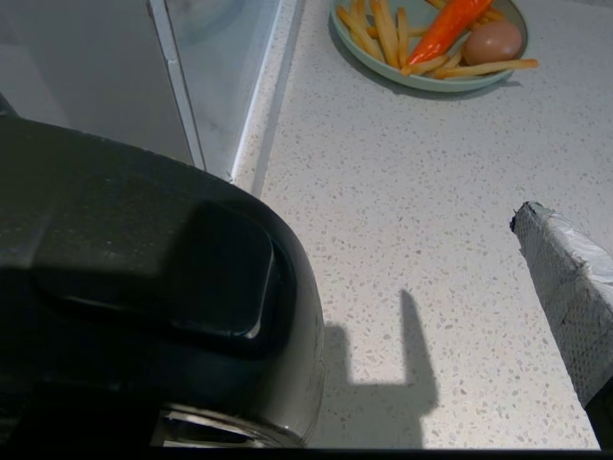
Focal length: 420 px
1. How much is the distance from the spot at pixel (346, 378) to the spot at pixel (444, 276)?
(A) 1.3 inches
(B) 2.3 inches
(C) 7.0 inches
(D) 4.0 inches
(D) 4.0 inches
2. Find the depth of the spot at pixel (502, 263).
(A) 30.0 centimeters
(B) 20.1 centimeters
(A) 30.0 centimeters
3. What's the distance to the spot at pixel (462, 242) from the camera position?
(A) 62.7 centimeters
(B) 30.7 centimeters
(B) 30.7 centimeters
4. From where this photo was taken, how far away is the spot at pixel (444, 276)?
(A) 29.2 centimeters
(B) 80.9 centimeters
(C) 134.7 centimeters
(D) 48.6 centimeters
(A) 29.2 centimeters
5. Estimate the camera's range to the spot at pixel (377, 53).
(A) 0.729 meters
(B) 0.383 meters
(B) 0.383 meters
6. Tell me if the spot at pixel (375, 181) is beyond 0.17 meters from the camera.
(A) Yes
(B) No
(A) Yes
